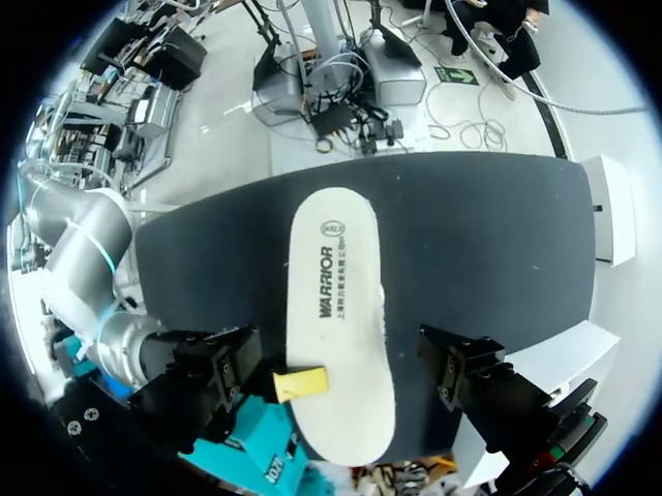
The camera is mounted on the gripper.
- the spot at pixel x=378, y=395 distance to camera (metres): 0.141
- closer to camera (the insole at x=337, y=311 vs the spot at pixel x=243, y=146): insole at x=337, y=311
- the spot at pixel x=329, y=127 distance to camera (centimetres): 91.7
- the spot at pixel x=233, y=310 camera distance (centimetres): 37.0
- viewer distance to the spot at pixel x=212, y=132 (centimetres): 113.8
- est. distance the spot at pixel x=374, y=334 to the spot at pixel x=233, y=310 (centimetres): 31.8
